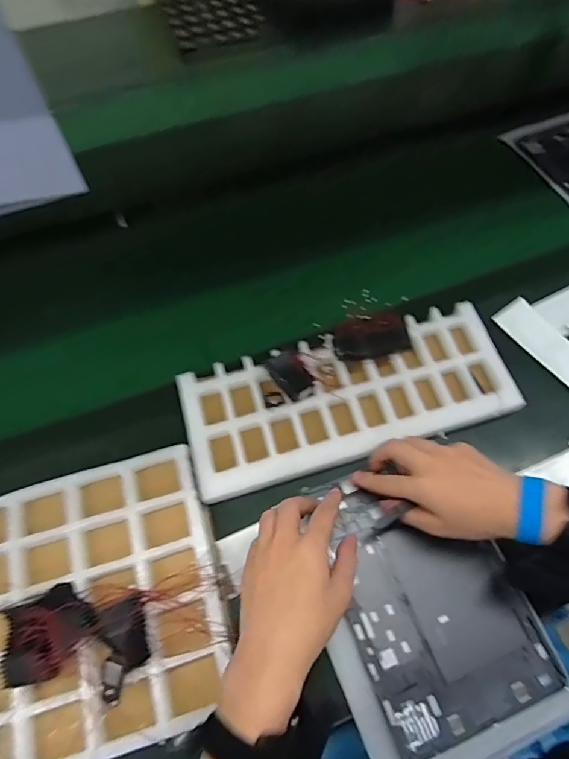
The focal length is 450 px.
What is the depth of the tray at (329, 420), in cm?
52.5
